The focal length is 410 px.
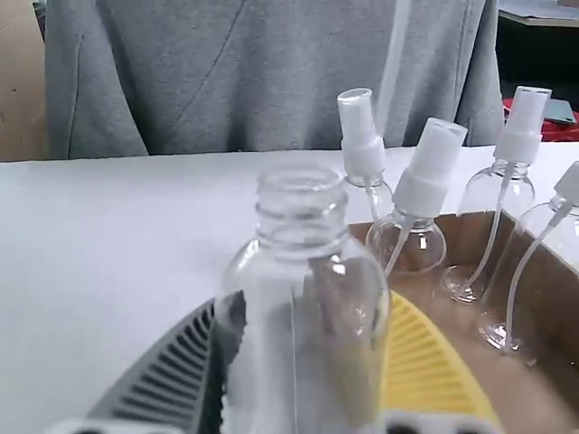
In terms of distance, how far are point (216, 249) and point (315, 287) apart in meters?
0.21

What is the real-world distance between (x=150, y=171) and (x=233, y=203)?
0.11 metres

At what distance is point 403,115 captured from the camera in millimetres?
506

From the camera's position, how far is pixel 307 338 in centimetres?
11.7

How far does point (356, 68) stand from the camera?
1.508ft

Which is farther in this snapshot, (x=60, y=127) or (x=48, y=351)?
(x=60, y=127)

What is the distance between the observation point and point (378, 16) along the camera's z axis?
42.7 centimetres

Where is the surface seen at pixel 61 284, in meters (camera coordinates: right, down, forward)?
(-0.163, 0.048, 0.290)

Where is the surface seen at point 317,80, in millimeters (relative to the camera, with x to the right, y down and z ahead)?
(30, -154, 461)

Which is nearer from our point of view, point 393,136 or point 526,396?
point 526,396

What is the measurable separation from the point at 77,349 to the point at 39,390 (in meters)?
0.03

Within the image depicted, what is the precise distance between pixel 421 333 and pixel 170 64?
1.317ft

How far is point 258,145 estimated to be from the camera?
502mm

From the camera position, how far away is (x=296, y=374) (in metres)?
0.12

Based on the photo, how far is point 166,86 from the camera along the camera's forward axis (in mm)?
449

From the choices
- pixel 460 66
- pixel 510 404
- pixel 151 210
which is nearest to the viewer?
pixel 510 404

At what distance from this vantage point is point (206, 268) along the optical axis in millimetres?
300

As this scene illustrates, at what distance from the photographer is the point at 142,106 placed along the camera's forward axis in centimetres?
47.2

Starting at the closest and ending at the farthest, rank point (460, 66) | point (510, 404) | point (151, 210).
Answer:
point (510, 404)
point (151, 210)
point (460, 66)

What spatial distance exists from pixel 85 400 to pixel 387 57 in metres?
0.42

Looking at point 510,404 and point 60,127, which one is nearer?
point 510,404

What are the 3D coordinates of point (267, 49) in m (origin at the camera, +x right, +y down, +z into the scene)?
(-0.026, -0.177, 0.431)

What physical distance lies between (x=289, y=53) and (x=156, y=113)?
169mm
